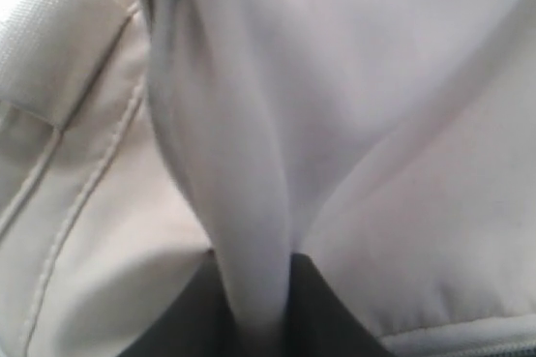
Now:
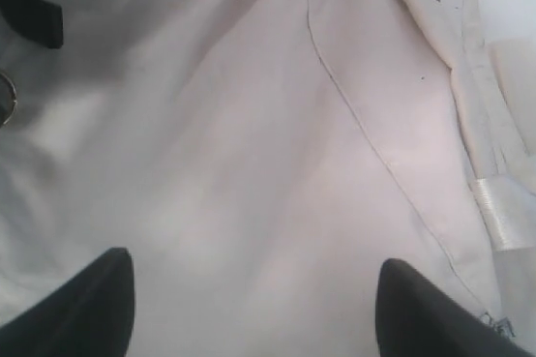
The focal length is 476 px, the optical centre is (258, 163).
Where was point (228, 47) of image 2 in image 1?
out of view
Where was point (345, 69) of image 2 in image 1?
out of view
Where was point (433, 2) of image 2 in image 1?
out of view
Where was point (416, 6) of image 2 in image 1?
out of view
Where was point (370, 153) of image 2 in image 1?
out of view
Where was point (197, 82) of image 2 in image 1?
out of view
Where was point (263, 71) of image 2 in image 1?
out of view
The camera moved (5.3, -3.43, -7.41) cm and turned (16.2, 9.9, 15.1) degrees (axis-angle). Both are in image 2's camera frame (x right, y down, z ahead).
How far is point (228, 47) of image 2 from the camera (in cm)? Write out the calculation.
In image 1: out of view, so can't triangulate
Depth by eye ≈ 28.3 cm
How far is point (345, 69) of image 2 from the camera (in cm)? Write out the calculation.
In image 1: out of view, so can't triangulate
Depth by eye ≈ 30.1 cm
